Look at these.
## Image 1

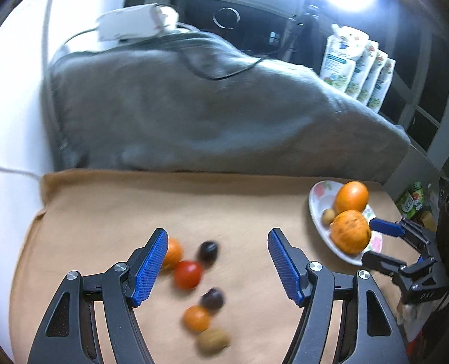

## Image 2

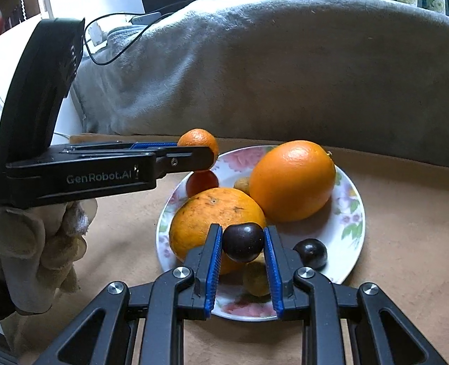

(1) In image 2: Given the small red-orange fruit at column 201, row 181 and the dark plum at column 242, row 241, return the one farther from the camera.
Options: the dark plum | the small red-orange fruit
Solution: the small red-orange fruit
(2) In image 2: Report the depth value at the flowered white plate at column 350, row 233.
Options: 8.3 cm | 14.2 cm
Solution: 14.2 cm
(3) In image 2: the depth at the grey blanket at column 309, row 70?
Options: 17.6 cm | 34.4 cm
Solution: 17.6 cm
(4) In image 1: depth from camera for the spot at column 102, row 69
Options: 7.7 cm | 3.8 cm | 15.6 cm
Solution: 15.6 cm
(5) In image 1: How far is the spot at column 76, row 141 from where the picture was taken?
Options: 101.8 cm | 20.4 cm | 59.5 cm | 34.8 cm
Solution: 20.4 cm
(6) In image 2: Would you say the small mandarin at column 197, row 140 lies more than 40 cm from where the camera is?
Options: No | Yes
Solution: No
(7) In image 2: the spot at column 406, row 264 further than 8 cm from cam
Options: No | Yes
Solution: Yes
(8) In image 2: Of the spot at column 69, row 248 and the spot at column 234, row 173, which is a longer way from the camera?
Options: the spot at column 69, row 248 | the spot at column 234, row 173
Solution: the spot at column 234, row 173
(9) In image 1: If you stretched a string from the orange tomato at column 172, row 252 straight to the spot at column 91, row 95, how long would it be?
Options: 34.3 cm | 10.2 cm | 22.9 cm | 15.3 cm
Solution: 22.9 cm
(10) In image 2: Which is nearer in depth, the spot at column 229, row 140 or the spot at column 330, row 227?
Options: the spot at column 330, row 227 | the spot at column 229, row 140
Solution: the spot at column 330, row 227
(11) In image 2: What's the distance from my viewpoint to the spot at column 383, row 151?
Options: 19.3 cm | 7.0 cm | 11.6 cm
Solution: 19.3 cm
